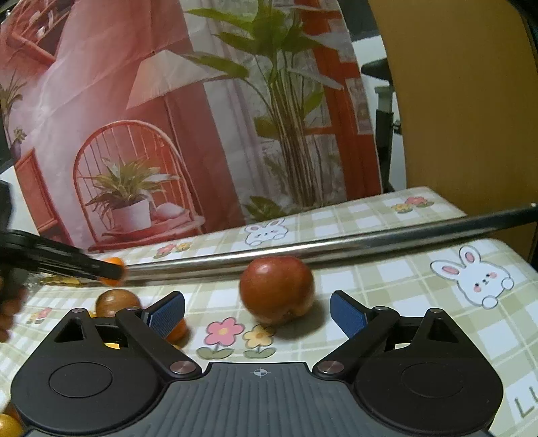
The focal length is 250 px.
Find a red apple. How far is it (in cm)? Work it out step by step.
Position in the image: (276, 289)
Opposite edges: (239, 295), (314, 286)
Size in the image = √((314 - 239)² + (295 - 286)²) = 76 px
Physical size ≈ 6.8 cm
Distance = focal length · physical size / size in the image = 250 · 6.8 / 76 = 22.4 cm
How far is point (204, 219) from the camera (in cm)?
70.4
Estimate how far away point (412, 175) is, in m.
0.442
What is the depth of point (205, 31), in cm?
46.3
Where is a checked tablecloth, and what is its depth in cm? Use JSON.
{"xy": [387, 286], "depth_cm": 23.1}
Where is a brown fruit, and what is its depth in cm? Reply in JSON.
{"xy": [114, 302], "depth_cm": 23.7}
